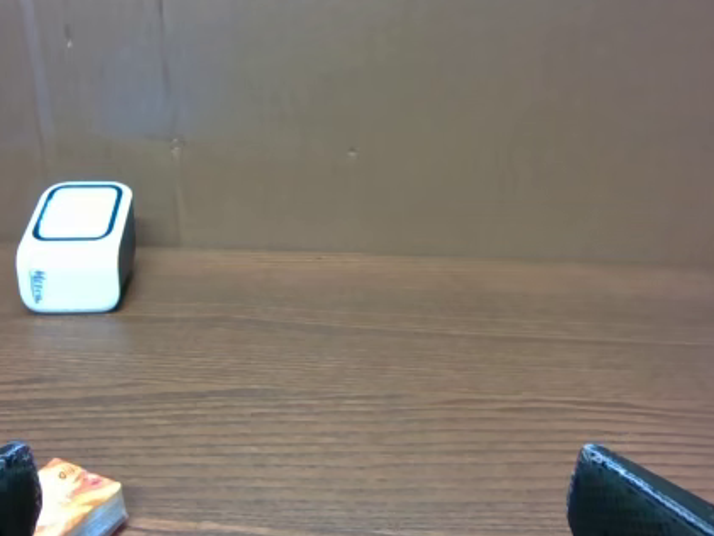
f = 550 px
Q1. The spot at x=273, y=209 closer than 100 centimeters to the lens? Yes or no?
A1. Yes

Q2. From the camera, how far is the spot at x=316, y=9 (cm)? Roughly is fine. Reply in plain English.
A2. The camera sees the spot at x=316, y=9 at a depth of 54 centimeters.

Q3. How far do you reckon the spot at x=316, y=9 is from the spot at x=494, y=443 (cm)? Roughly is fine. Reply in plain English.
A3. Between the spot at x=316, y=9 and the spot at x=494, y=443, the distance is 42 centimeters.

